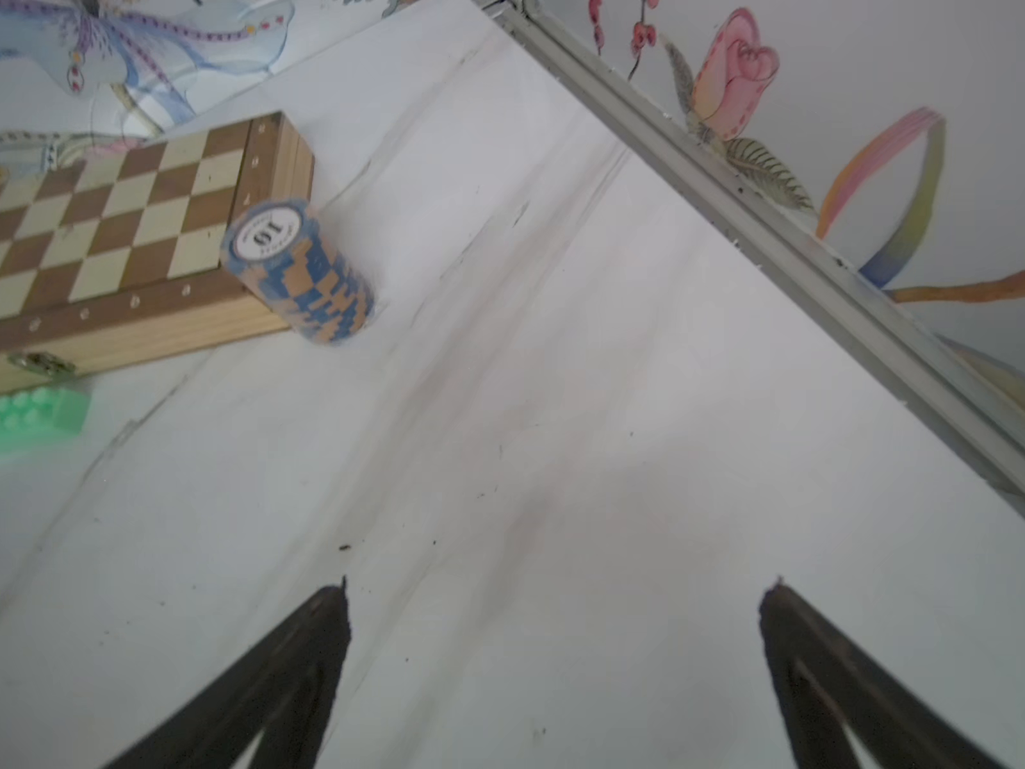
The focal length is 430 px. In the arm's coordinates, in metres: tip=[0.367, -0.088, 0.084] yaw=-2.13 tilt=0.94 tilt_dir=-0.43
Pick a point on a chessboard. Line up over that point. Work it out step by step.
Chessboard: pixel (84, 249)
Where the gripper would land: (582, 609)
Error right in the image ≈ -0.245 m
Error up in the image ≈ 0.147 m
Image right, in the arm's axes = (cos(yaw), sin(yaw)) = (cos(-2.13), sin(-2.13)) = (-0.531, -0.848)
Image up, in the arm's axes = (-sin(yaw), cos(yaw)) = (0.848, -0.531)
Move = error right × image right + error up × image up = -0.245 × (-0.531, -0.848) + 0.147 × (0.848, -0.531) = (0.255, 0.130) m
New position = tip + move = (0.367, -0.088) + (0.255, 0.130) = (0.622, 0.042) m
Length of the move = √(0.255² + 0.130²) = 0.286 m
Lined up already (within 0.02 m)? 0.286 ≥ 0.02, so no
